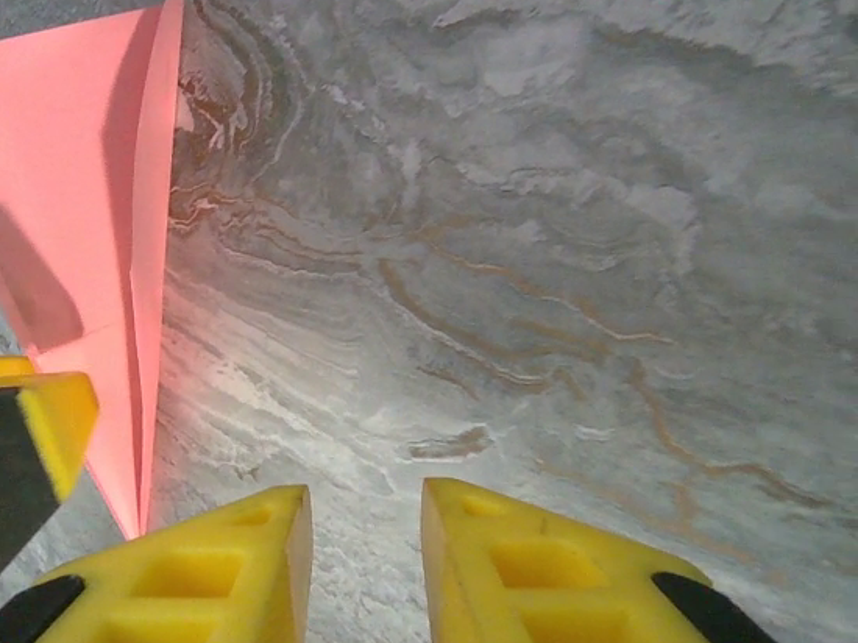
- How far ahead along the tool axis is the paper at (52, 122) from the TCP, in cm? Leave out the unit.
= 18.9
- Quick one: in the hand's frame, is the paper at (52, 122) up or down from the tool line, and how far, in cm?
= 2.3 up
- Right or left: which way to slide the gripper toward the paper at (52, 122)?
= left
